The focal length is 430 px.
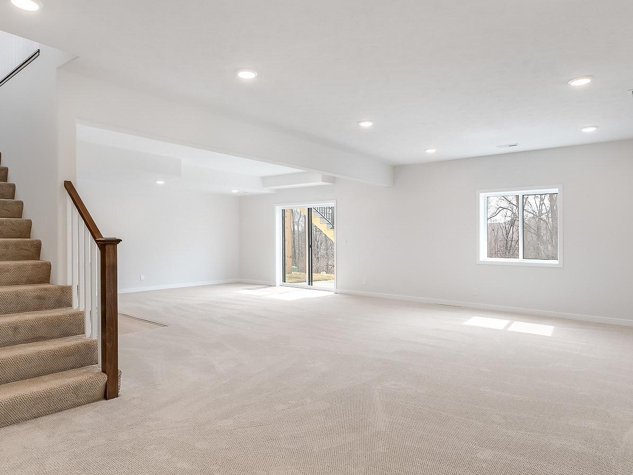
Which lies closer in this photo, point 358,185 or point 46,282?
point 46,282

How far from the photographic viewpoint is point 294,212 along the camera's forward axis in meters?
10.3

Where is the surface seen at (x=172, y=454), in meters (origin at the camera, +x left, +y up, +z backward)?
(0.77, -1.15, -2.31)

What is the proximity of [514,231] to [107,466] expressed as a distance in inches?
258

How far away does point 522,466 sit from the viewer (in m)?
2.27

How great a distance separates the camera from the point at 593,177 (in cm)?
607

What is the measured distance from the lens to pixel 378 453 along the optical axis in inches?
93.1

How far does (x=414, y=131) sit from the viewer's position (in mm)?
5286

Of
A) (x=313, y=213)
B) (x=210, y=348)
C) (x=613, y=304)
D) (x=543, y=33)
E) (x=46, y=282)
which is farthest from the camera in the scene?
(x=313, y=213)

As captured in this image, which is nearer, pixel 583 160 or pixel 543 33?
pixel 543 33

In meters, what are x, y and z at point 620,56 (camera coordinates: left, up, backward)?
(-2.15, 1.29, -3.14)

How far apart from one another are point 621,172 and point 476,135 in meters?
2.11

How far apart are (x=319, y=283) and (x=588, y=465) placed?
26.3 feet

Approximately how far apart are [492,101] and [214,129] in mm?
2792

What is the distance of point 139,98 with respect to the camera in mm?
3900

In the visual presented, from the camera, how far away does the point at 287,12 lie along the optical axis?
8.24ft

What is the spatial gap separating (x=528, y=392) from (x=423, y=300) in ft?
14.1

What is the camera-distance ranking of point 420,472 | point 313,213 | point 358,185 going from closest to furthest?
point 420,472, point 358,185, point 313,213

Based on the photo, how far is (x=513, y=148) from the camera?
6.34 metres

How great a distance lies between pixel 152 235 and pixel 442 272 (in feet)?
19.5

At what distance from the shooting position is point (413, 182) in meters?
7.72

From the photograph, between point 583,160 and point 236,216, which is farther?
point 236,216

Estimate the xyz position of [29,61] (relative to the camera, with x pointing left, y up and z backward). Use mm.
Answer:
(2602, 1595, -3810)
